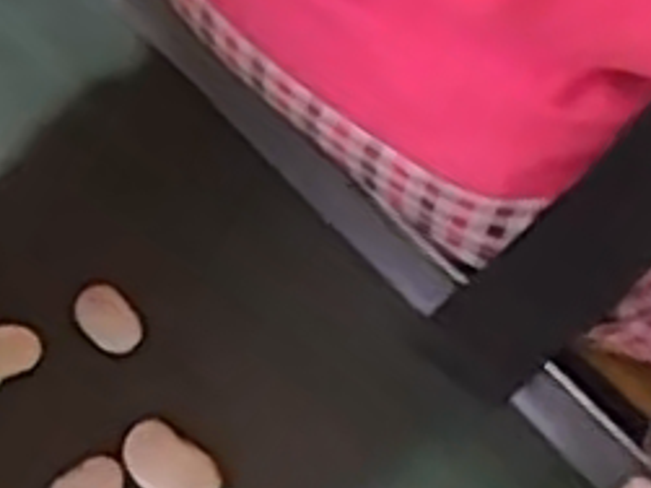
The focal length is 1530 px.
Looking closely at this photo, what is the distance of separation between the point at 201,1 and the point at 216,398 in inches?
4.57

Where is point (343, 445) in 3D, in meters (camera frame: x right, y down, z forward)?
(0.005, 0.059, 0.445)

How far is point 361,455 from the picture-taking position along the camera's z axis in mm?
444

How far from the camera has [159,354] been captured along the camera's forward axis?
454mm

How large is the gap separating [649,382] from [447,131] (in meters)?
0.107

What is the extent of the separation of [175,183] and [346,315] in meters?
0.068

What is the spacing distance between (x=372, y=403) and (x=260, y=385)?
33mm

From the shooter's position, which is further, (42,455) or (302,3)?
(42,455)

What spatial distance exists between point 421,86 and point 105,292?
13.3 cm

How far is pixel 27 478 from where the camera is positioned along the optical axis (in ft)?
1.430

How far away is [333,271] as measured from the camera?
1.526 ft

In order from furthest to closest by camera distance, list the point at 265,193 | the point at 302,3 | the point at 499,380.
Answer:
1. the point at 265,193
2. the point at 499,380
3. the point at 302,3

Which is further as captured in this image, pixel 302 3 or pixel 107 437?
pixel 107 437

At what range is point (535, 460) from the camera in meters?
0.459

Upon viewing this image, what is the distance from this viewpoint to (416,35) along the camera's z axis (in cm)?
36.2

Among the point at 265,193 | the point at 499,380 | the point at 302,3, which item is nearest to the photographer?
the point at 302,3

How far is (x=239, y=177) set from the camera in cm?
47.6

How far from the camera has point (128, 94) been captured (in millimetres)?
484

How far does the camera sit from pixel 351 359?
45.4 centimetres

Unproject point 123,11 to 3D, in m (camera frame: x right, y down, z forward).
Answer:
(-0.065, -0.075, 0.497)

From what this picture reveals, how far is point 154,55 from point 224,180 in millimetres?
50

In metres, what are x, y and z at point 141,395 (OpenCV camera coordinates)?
(-0.054, 0.045, 0.449)

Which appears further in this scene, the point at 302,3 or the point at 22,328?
the point at 22,328
